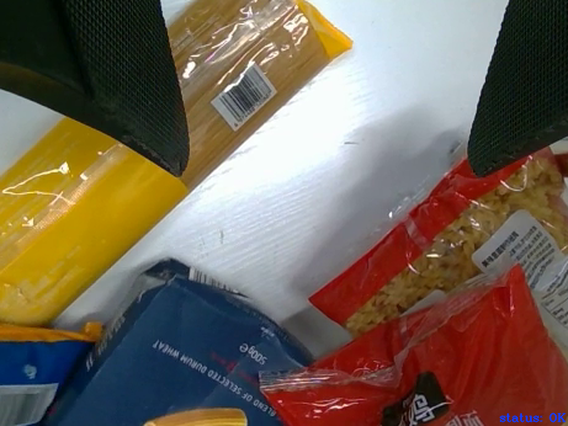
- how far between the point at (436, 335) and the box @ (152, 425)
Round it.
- about 17 centimetres
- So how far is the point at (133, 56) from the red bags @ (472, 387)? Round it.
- about 21 centimetres
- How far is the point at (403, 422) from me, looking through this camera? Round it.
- about 25 centimetres
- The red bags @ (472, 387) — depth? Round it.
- about 23 centimetres
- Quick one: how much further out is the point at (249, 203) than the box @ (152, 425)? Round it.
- about 7 centimetres
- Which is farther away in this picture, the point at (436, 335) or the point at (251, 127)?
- the point at (251, 127)
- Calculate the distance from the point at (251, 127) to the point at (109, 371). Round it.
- about 17 centimetres
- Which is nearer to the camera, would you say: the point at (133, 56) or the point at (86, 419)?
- the point at (133, 56)
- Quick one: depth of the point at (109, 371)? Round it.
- about 26 centimetres
